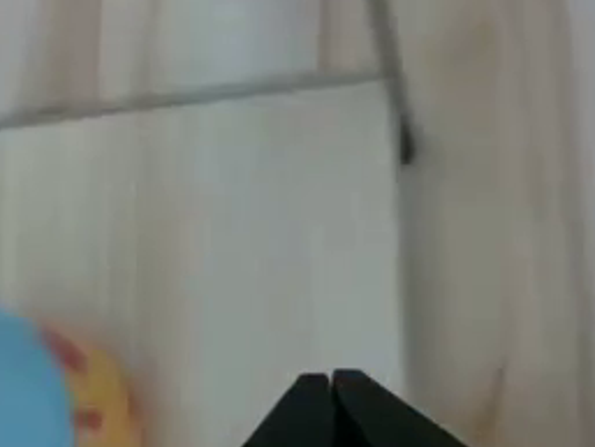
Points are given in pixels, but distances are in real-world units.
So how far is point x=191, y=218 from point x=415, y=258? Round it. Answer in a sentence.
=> The 3D distance between point x=191, y=218 and point x=415, y=258 comes to 3 inches.
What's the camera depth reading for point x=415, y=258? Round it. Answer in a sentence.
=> Seen from the camera, point x=415, y=258 lies at a depth of 9 inches.
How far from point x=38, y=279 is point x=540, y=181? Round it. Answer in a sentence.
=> In the real scene, point x=540, y=181 and point x=38, y=279 are separated by 6 inches, point to point.
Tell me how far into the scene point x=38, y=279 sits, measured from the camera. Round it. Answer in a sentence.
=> From the viewpoint of this photo, point x=38, y=279 is 8 inches away.
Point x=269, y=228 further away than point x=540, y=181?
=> No
